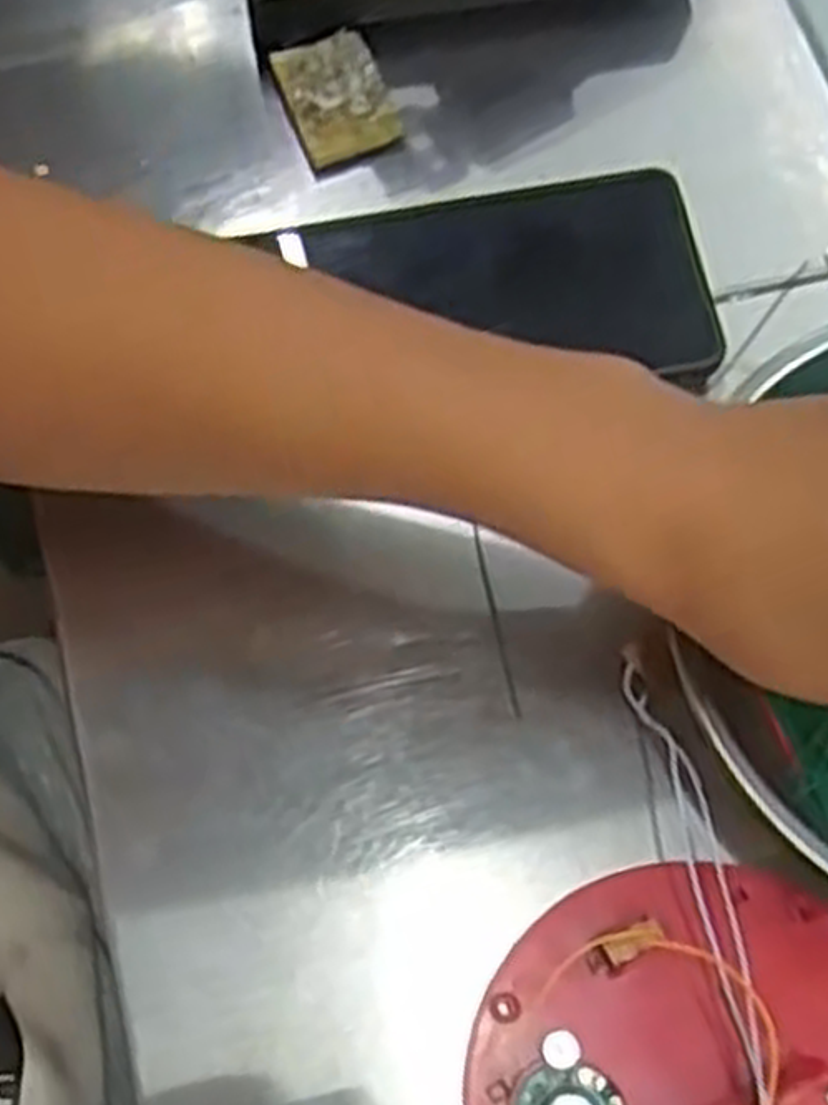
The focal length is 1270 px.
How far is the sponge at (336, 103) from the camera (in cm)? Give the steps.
Edges: (312, 42), (364, 162)
True size ≈ 4.6 cm
Size in the image = √((364 − 312)² + (162 − 42)²) = 131 px
Distance = focal length × true size ÷ size in the image = 1270 × 4.6 ÷ 131 = 44.6 cm
